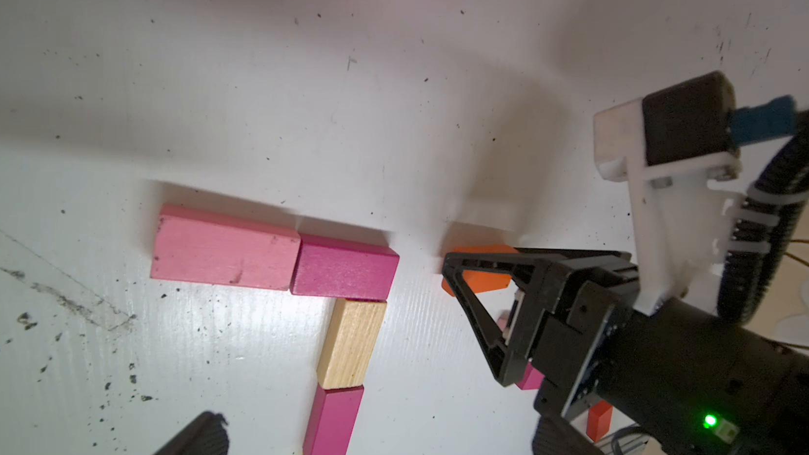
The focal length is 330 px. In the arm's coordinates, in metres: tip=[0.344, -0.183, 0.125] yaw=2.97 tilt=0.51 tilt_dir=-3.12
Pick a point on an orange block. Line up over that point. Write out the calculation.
Orange block: at (476, 277)
Spot straight below the gripper: (297, 286)
Offset right in the picture ≈ 0.125 m
Offset up in the picture ≈ -0.024 m (measured in the arm's xy plane; from this camera angle, the point appears above the landing spot)
Picture right, in the arm's axes = (cos(yaw), sin(yaw)) = (cos(2.97), sin(2.97)) = (-0.985, 0.171)
Picture up, in the arm's axes = (-sin(yaw), cos(yaw)) = (-0.171, -0.985)
Move = offset right × picture right + offset up × picture up = 0.125 × (-0.985, 0.171) + (-0.024) × (-0.171, -0.985) = (-0.119, 0.045) m
New position = tip + move = (0.344, -0.183) + (-0.119, 0.045) = (0.225, -0.138) m
Distance to move = √((-0.119)² + 0.045²) = 0.127 m
Lined up to begin with (within 0.02 m)? 0.127 ≥ 0.02, so no
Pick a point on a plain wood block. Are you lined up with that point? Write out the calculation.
Plain wood block: at (356, 320)
Spot straight below the gripper: (297, 286)
Offset right in the picture ≈ 0.034 m
Offset up in the picture ≈ -0.032 m
Picture right, in the arm's axes = (cos(yaw), sin(yaw)) = (cos(2.97), sin(2.97)) = (-0.985, 0.171)
Picture up, in the arm's axes = (-sin(yaw), cos(yaw)) = (-0.171, -0.985)
Move = offset right × picture right + offset up × picture up = 0.034 × (-0.985, 0.171) + (-0.032) × (-0.171, -0.985) = (-0.028, 0.037) m
New position = tip + move = (0.344, -0.183) + (-0.028, 0.037) = (0.316, -0.146) m
Distance to move = √((-0.028)² + 0.037²) = 0.046 m
Lined up (within 0.02 m)? 0.046 ≥ 0.02, so no
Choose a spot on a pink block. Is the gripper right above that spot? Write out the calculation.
Pink block: at (210, 248)
Spot straight below the gripper: (297, 286)
Offset right in the picture ≈ -0.036 m
Offset up in the picture ≈ 0.027 m
Picture right, in the arm's axes = (cos(yaw), sin(yaw)) = (cos(2.97), sin(2.97)) = (-0.985, 0.171)
Picture up, in the arm's axes = (-sin(yaw), cos(yaw)) = (-0.171, -0.985)
Move = offset right × picture right + offset up × picture up = -0.036 × (-0.985, 0.171) + 0.027 × (-0.171, -0.985) = (0.031, -0.033) m
New position = tip + move = (0.344, -0.183) + (0.031, -0.033) = (0.375, -0.216) m
Distance to move = √(0.031² + (-0.033)²) = 0.045 m
Lined up (within 0.02 m)? 0.045 ≥ 0.02, so no
